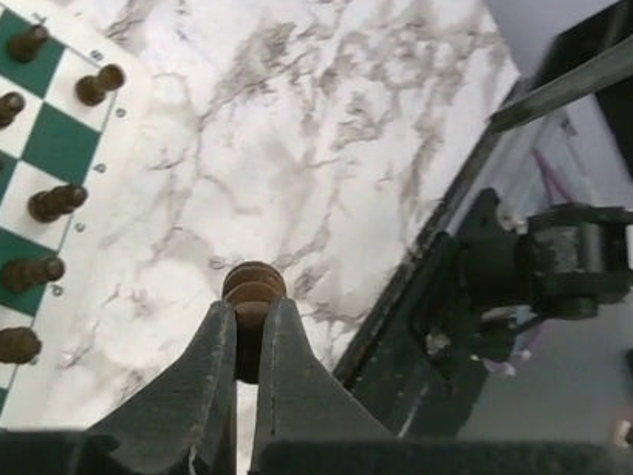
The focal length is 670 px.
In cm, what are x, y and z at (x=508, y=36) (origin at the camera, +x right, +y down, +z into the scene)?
(21.9, -23.0, 77.3)

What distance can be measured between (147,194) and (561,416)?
528 mm

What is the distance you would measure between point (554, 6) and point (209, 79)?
0.475 metres

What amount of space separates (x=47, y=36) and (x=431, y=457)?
35.2cm

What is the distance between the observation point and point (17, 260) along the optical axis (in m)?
0.328

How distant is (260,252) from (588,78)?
0.307 m

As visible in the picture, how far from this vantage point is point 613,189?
86.0 centimetres

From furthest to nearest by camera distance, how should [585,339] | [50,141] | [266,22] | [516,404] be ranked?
[585,339], [516,404], [266,22], [50,141]

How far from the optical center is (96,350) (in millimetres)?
362

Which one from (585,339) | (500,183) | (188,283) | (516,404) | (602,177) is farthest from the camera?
(602,177)

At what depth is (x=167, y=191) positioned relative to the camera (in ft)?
1.338

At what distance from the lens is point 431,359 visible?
57.0 cm

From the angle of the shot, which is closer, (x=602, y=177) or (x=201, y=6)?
(x=201, y=6)

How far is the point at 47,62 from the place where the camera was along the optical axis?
361 millimetres

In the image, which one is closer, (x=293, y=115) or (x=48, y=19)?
(x=48, y=19)

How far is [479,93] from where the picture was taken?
2.296 ft

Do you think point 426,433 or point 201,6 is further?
point 426,433

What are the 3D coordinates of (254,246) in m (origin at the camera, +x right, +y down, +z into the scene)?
(-0.042, 0.006, 0.454)

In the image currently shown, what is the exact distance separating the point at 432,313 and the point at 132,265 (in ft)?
0.936

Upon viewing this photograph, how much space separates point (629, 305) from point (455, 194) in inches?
15.74

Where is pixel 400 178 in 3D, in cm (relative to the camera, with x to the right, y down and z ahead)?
(7.1, -5.1, 58.2)

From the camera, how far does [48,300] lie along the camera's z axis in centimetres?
34.4

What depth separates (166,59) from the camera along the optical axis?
16.59 inches
